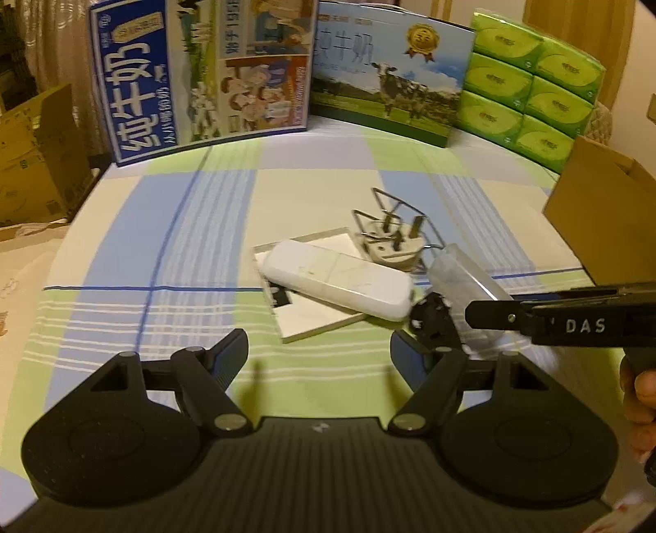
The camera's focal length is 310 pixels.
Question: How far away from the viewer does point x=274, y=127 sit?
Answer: I'd say 39.6cm.

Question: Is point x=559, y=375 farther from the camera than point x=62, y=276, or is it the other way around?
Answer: Farther: point x=62, y=276

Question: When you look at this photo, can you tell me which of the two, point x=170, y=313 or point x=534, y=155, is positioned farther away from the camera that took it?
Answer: Point x=534, y=155 is farther.

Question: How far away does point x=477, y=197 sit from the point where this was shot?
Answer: Maybe 34.3cm.

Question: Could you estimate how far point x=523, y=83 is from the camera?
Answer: Estimated at 38.1cm.

